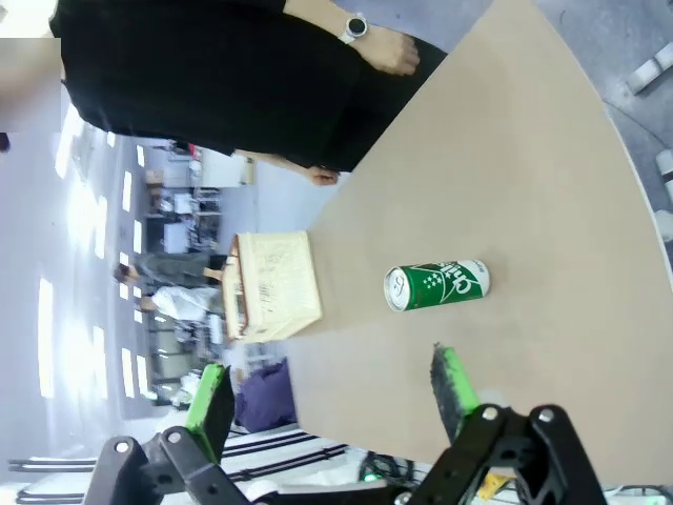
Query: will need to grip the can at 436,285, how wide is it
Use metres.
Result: approx. 0.051m
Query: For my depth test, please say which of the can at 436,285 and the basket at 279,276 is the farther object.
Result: the basket
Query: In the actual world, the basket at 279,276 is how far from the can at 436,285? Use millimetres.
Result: approx. 622mm
